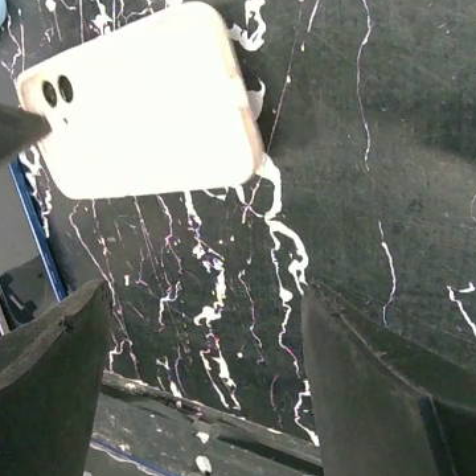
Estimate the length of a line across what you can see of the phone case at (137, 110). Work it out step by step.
True size ≈ 8.1 cm
Edges: (113, 33), (163, 192)
Size in pixels = √((163 − 113)² + (192 − 33)²) = 167 px
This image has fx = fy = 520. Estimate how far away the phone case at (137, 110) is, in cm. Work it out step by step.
Depth = focal length × true size / size in pixels = 520 × 8.1 / 167 = 25.2 cm
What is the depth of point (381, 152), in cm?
20.5
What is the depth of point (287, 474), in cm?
33.2
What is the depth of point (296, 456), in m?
0.322
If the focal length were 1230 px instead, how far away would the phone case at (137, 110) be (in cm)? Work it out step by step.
Depth = focal length × true size / size in pixels = 1230 × 8.1 / 167 = 59.7 cm
